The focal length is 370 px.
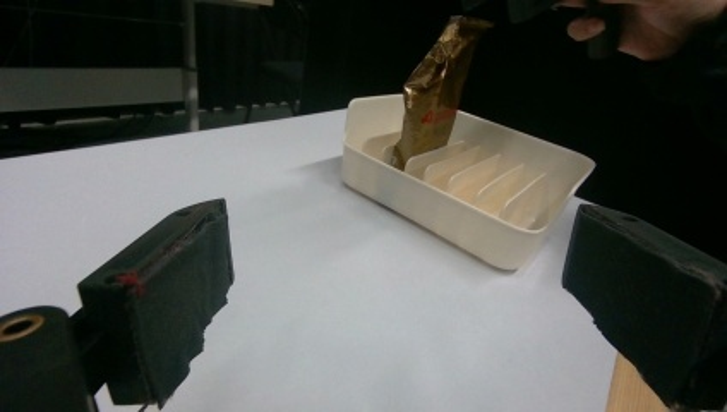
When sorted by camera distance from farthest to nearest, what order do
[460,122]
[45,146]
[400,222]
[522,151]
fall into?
[45,146]
[460,122]
[522,151]
[400,222]

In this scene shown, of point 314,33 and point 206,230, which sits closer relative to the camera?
point 206,230

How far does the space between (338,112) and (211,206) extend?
601mm

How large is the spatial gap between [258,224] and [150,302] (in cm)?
27.7

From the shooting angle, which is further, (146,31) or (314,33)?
(146,31)

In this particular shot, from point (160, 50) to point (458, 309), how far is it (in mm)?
2000

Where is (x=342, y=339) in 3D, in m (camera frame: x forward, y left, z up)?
(0.240, 0.014, -0.085)

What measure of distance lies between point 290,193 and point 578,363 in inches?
11.41

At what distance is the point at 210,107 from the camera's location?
233.6 centimetres

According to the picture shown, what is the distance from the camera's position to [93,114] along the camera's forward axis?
192.0cm

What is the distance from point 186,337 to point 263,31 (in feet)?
8.52

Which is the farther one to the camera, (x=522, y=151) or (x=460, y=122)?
(x=460, y=122)

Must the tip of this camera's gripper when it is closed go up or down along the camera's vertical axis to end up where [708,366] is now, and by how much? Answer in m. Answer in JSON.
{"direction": "down", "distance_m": 0.020}

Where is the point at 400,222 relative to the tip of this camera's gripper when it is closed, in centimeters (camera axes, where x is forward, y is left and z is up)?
(26.3, -2.7, -0.9)

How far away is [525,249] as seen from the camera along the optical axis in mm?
315

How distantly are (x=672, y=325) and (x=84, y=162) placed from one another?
45.4 centimetres

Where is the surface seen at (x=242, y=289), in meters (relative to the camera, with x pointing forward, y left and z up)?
(0.261, 0.085, -0.058)

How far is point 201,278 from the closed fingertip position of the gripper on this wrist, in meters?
0.06

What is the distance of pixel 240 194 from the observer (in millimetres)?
368

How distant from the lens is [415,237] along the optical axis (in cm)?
35.9

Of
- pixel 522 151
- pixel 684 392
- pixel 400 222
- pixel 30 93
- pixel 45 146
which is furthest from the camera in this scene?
pixel 45 146

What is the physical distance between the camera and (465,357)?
9.62 inches

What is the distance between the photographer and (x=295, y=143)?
0.51 metres

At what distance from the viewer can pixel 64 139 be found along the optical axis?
173.9 centimetres

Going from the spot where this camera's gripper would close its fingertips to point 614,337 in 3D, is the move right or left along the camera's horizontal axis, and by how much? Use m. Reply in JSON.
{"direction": "right", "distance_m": 0.044}

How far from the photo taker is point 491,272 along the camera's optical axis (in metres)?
0.33

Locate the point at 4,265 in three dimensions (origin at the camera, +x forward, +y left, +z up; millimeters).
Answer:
(239, 233, -38)
